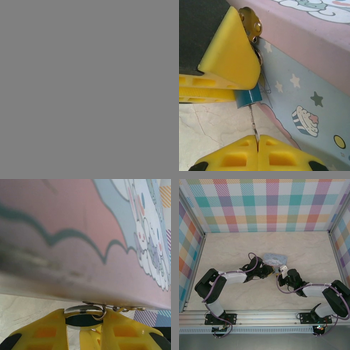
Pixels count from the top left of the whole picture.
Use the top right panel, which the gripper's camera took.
Operator: Give me the range from the camera to the tiny padlock at <248, 97>. Round it.
Robot: around 0.09 m
Operator: What distance is the spot at pixel <267, 52> from the camera at? Round it.
Robot: around 0.09 m
Operator: Work out how far the spot at pixel <220, 164> is from the tiny padlock at <248, 97>. Round it.
Robot: around 0.04 m
Operator: Work out how far the spot at pixel <267, 52> is from the spot at pixel <206, 5>. Round it.
Robot: around 0.04 m
Operator: In three-dimensional space, how far apart are the spot at pixel <224, 154> and the spot at pixel <246, 45>? Round it.
Robot: around 0.05 m
Operator: Say the depth of the spot at pixel <206, 5>. Round it.
Robot: around 0.07 m
Operator: depth of the spot at pixel <216, 155>
Round it.
Robot: around 0.07 m
Operator: What's the distance from my viewpoint to the spot at pixel <220, 164>? Round it.
Robot: around 0.06 m
